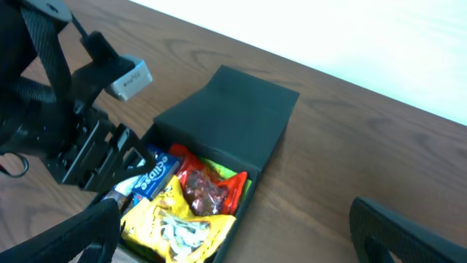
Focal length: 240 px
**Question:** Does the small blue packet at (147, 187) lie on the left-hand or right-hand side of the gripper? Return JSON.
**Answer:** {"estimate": "left"}

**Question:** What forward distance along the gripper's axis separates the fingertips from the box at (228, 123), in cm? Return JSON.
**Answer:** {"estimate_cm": 34.1}

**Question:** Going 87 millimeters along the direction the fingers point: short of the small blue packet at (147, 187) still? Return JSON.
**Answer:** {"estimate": true}

